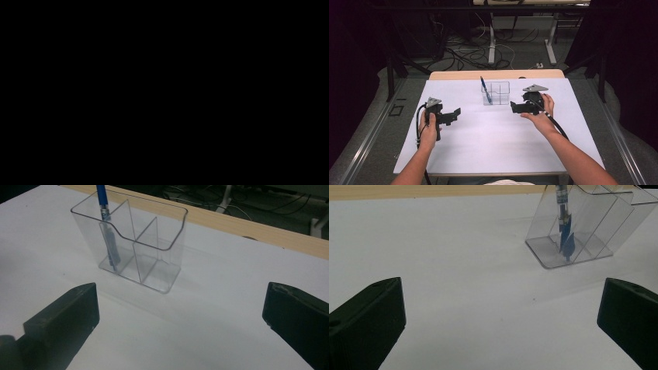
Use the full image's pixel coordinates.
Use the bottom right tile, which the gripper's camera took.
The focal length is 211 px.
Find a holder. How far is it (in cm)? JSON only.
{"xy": [592, 221], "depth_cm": 22.0}
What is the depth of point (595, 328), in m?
0.221
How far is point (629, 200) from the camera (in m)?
0.213
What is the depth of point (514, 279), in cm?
24.6
